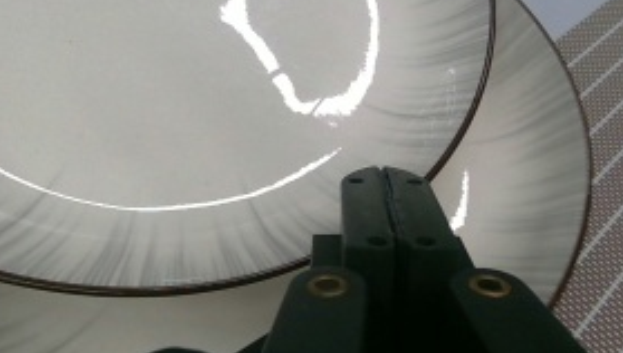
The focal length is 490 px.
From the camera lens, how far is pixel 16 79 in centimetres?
17.2

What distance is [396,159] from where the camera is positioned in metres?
0.158

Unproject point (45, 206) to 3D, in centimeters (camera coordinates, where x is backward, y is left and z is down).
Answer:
(-14.1, 7.5, 0.9)

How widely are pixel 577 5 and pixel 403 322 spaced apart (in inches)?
7.96

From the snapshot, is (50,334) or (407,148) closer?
(50,334)

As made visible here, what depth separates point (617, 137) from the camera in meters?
0.177

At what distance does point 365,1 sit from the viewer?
19.4 cm

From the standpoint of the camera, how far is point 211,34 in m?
0.188

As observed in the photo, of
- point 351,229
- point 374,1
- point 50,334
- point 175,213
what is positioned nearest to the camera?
point 351,229

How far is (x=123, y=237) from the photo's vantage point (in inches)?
5.37

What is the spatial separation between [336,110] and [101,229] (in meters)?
0.086

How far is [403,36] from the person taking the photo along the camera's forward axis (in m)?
0.182

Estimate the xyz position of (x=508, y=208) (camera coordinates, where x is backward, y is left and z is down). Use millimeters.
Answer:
(-128, -53, 9)

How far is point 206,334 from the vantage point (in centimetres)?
11.7

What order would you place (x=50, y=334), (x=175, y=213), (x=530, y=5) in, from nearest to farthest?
(x=50, y=334)
(x=175, y=213)
(x=530, y=5)

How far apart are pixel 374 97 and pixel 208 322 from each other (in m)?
0.097

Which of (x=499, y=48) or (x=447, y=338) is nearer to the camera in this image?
(x=447, y=338)

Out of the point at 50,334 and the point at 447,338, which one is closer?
the point at 447,338

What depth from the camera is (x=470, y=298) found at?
67 mm

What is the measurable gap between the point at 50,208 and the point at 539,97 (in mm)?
148

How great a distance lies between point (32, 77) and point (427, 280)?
15.7cm

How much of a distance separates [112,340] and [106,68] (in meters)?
0.101

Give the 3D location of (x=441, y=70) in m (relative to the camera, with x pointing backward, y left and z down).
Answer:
(-0.166, -0.045, -0.037)
